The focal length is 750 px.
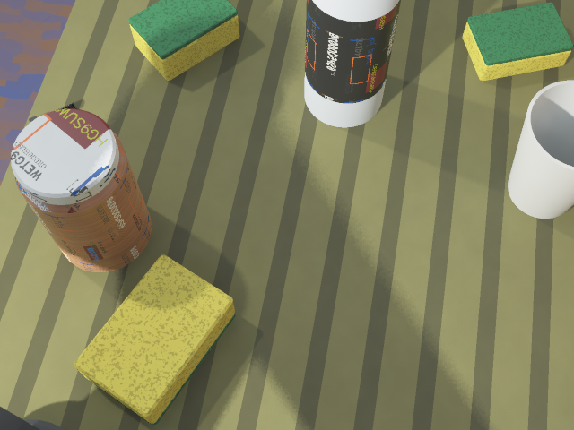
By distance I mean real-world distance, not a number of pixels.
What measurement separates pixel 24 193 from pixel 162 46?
0.226 m

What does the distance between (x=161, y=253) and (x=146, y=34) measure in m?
0.213

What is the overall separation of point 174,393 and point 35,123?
230 millimetres

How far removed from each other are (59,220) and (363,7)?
0.275m

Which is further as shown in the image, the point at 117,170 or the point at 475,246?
the point at 475,246

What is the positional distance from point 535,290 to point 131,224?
13.55 inches

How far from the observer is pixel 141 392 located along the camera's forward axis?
0.563m

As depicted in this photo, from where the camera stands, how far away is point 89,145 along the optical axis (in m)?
0.539

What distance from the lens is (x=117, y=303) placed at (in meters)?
0.634

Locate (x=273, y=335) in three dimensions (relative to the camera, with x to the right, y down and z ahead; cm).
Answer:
(-1.1, 10.0, 62.0)

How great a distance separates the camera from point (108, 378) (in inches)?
22.35

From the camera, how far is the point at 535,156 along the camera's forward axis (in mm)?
584

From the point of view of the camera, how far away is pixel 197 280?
0.602 m

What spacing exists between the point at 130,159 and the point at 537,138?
369 millimetres

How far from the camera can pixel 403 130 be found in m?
0.708

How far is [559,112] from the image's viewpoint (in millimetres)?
630

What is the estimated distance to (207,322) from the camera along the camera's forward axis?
58.6 cm

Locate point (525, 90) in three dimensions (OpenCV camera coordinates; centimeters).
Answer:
(23.4, -12.3, 72.7)

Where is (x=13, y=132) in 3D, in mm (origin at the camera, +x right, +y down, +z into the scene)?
(-564, -171, 1561)
